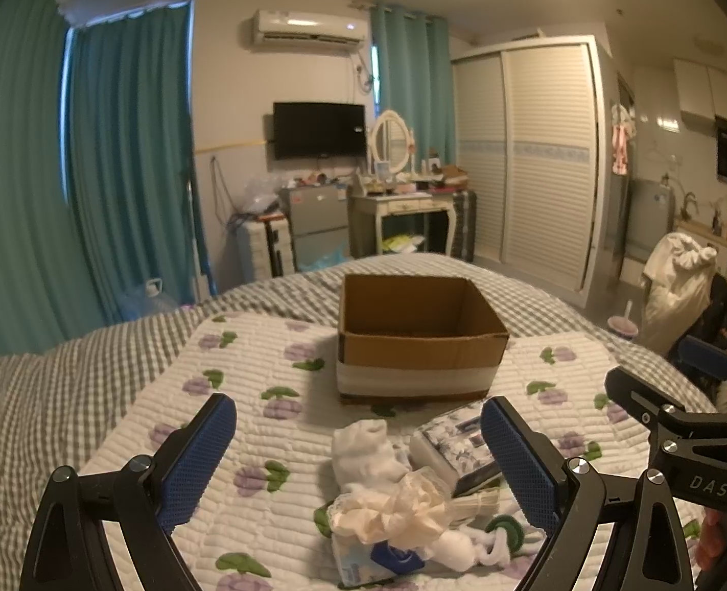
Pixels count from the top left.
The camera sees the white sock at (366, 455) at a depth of 274 mm.
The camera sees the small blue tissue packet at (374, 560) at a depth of 191 mm.
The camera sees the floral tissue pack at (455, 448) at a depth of 266 mm.
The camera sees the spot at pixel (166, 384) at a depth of 397 mm.
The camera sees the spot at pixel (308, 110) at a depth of 1967 mm.
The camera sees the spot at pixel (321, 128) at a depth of 2071 mm.
